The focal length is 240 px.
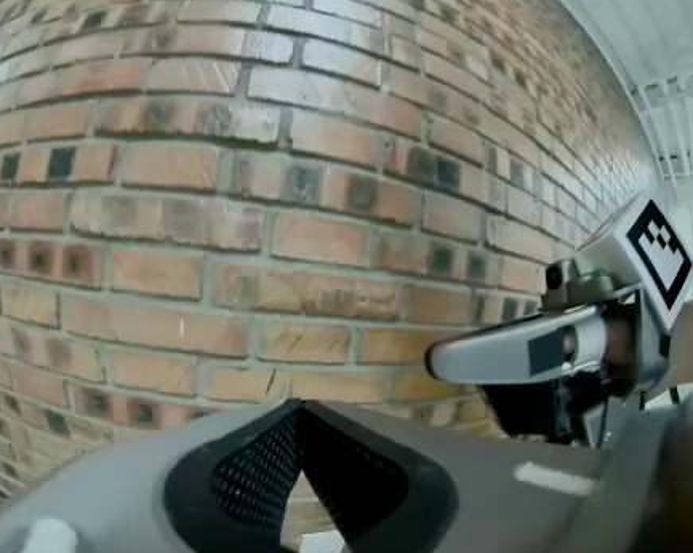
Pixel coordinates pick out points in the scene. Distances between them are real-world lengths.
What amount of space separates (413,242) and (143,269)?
0.327 metres

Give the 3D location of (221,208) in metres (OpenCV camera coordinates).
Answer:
(-0.131, -0.075, 0.231)

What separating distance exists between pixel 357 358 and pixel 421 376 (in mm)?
113

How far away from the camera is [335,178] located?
27.4 centimetres

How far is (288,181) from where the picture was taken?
25.5 centimetres

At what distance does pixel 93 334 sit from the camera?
0.182 m

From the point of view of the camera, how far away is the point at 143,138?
0.623 feet

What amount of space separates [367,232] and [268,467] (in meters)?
0.261

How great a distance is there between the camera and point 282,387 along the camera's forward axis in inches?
10.63

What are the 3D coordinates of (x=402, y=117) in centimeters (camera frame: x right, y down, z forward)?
(8.2, -21.4, 30.1)

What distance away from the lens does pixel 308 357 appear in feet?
0.914

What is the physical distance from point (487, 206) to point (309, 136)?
287 mm

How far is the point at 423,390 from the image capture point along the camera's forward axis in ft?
1.139

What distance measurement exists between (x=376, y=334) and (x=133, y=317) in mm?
296

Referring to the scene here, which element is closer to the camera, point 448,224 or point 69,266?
point 69,266

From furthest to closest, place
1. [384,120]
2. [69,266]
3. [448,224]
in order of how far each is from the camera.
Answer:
[448,224] → [384,120] → [69,266]

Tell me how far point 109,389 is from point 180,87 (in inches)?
15.09

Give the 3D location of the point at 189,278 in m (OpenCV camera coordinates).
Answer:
(-0.167, 0.002, 0.224)

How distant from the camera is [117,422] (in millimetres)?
194

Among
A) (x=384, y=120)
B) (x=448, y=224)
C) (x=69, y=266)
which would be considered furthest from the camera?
(x=448, y=224)

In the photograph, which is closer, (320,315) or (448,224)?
(320,315)

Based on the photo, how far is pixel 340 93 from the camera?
0.268 m
